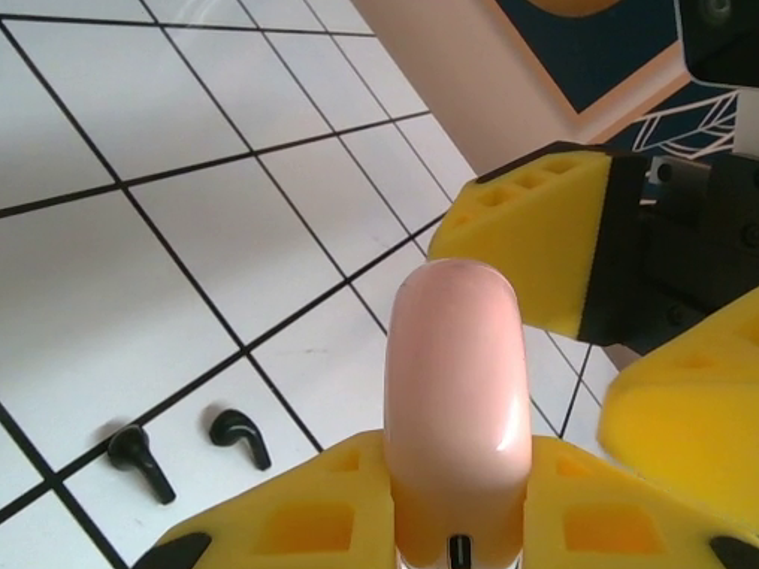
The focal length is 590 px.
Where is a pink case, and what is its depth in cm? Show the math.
Position in the image: (454, 421)
Endpoints: (384, 421), (531, 421)
Size in the image = 531 − 384 = 147 px
Actual size ≈ 1.9 cm
Depth = focal length × actual size / size in the image = 590 × 1.9 / 147 = 7.6 cm
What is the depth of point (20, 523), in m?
0.187
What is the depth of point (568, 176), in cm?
16.4
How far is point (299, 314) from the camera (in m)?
0.330
